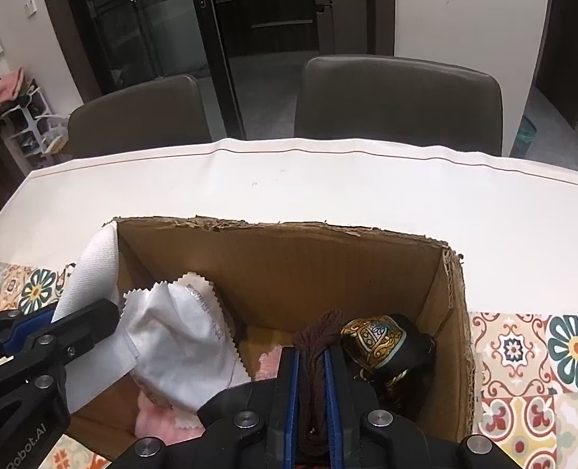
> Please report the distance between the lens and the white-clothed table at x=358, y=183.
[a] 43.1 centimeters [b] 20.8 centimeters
[a]
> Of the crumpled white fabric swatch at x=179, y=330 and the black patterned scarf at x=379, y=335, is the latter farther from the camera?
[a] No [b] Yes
[a]
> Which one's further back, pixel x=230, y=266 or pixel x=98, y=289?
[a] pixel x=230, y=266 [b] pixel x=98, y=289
[a]
